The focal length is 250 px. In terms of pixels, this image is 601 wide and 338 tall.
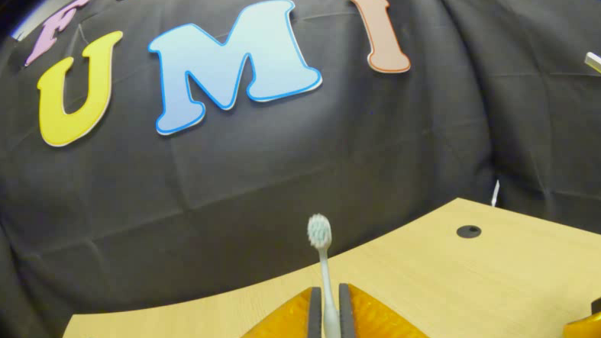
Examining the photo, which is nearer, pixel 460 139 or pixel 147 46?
pixel 147 46

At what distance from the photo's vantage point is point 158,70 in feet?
1.241

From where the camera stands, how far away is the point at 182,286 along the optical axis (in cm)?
41.1

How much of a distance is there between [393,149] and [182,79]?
45.2 centimetres

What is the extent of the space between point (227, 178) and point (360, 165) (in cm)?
25.8

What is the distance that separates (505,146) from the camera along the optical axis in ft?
1.508

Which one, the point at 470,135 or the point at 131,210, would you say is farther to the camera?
the point at 470,135

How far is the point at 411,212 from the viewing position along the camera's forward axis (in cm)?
52.9

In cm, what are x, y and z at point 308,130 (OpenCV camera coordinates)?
(1.5, -8.3, 46.1)

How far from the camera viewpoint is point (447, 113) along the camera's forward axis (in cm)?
47.9

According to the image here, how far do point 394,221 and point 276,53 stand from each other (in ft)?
1.591

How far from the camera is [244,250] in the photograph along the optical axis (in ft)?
1.460

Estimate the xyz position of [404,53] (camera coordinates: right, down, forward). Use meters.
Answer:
(0.217, -0.294, 0.445)

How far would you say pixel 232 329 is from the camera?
0.302 meters

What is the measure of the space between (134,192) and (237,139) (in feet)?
0.766

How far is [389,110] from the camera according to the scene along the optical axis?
46.1 centimetres

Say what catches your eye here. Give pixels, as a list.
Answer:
- toothbrush (324, 274)
